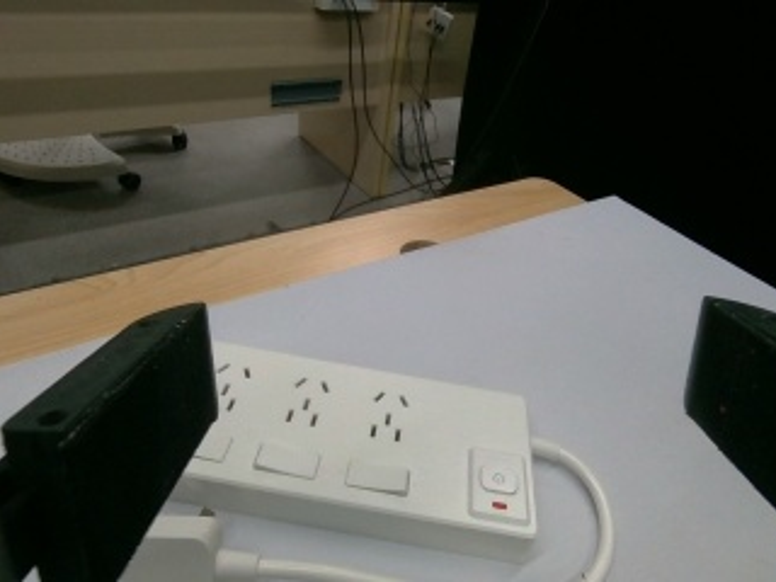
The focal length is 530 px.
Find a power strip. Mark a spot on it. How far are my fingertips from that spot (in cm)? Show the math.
Where the fingertips would meet: at (440, 326), depth: about 11.4 cm
Power strip: at (350, 449), depth: about 26.1 cm
Forward = object depth - fingertip depth = 26.1 - 11.4 = 14.7 cm
Right of the fingertips: about -3.2 cm
Down from the fingertips: about 7.1 cm
Straight-line distance = sqrt(forward^2 + right^2 + down^2) = sqrt(14.7^2 + (-3.2)^2 + 7.1^2) = 16.6 cm
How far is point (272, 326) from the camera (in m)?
0.357
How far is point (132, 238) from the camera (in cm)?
145.8
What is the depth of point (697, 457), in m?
0.315
